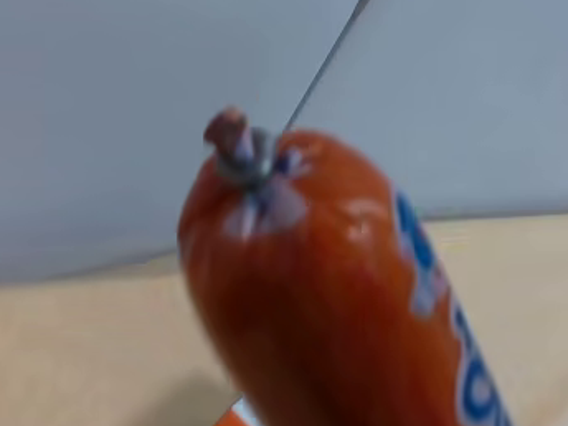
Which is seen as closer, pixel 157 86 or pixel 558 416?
pixel 157 86

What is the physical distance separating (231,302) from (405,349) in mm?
20

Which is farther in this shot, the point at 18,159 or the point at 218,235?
the point at 18,159

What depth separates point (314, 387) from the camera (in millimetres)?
109

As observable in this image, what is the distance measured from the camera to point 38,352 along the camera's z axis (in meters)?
0.498

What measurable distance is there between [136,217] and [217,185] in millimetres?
460

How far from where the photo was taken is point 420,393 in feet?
0.368

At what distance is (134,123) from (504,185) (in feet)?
1.058

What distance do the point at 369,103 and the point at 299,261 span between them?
46.7cm

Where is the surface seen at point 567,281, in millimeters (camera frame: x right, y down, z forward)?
(204, 49, 713)

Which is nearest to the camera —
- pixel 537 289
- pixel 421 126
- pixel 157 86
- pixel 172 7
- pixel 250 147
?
pixel 250 147

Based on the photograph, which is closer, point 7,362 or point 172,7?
point 172,7

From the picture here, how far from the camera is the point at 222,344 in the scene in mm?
110

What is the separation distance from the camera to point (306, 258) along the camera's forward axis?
10.1cm

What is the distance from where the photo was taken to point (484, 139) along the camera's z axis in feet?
2.136

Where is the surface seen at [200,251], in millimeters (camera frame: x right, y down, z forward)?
(-9, 4, 107)

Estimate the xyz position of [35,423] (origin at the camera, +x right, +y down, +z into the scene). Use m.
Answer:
(-0.113, 0.097, 0.473)

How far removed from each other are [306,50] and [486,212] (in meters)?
0.291

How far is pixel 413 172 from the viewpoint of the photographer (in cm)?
64.8

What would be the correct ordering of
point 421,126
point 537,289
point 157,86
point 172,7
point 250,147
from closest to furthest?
point 250,147, point 172,7, point 157,86, point 421,126, point 537,289

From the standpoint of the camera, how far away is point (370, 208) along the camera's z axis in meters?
0.105

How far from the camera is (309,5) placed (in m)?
0.474
